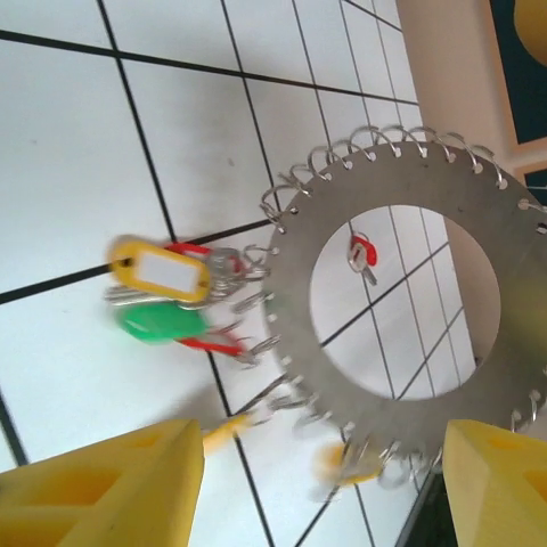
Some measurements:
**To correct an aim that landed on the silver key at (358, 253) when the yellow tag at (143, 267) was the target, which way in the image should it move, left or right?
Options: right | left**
left

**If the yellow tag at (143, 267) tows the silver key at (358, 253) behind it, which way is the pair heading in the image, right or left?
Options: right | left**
left

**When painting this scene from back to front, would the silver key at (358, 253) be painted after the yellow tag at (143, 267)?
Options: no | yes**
no

